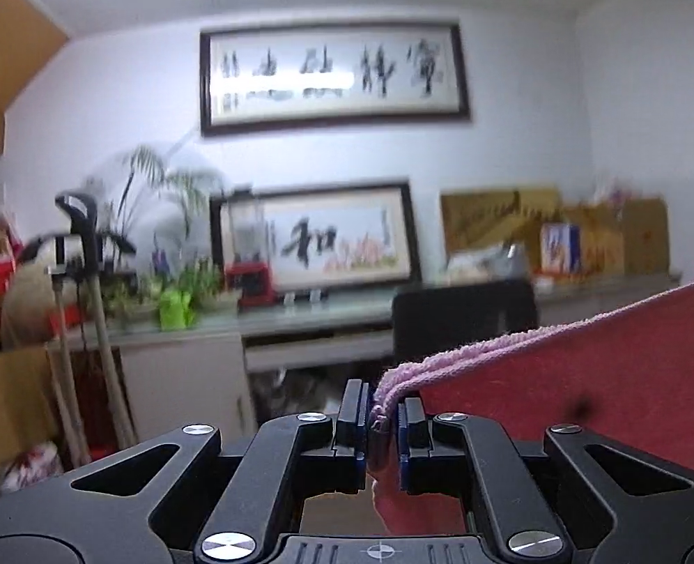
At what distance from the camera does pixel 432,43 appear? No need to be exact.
2.2 m
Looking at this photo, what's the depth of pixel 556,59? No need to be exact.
2.2 m
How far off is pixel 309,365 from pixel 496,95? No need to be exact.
1.5 m
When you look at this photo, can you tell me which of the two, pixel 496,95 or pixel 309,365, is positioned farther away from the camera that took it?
pixel 496,95
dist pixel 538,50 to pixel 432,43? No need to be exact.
0.5 m
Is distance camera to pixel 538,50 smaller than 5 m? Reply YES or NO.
YES
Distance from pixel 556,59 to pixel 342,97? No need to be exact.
1.1 m
